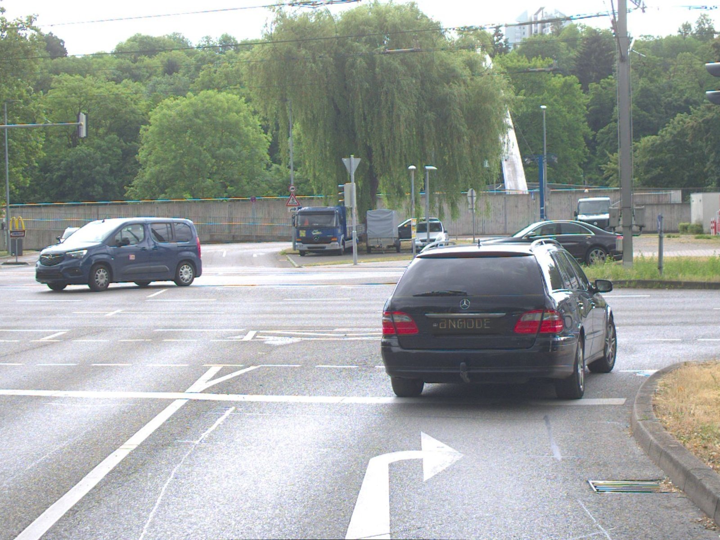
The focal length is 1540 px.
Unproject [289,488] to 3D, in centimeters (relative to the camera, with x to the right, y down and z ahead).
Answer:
(-44, 135, 961)

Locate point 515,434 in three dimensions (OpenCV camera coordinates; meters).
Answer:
(1.24, 1.30, 12.32)

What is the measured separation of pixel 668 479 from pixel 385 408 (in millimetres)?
4579

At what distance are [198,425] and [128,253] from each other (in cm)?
2499

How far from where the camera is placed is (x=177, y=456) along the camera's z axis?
36.0 ft

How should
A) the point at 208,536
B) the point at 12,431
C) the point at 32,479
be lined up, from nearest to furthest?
the point at 208,536, the point at 32,479, the point at 12,431

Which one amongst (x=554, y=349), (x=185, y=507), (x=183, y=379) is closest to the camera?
(x=185, y=507)

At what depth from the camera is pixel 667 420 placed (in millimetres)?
12108

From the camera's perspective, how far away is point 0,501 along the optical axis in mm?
8999

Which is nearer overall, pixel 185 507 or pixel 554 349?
pixel 185 507

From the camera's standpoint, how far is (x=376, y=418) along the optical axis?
44.0ft

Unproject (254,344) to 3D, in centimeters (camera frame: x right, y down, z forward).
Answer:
(-151, 105, 2201)

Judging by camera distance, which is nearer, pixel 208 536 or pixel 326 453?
pixel 208 536

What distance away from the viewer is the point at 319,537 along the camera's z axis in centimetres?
801

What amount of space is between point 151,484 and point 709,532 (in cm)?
356

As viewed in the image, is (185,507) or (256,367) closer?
(185,507)

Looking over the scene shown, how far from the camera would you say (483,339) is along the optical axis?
13442 millimetres

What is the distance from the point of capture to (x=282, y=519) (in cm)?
863

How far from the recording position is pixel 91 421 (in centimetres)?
1318

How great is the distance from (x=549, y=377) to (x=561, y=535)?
5148 mm

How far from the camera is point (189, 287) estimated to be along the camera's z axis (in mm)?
37440

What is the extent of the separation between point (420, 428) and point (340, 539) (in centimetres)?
461

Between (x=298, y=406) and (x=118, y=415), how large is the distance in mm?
1794
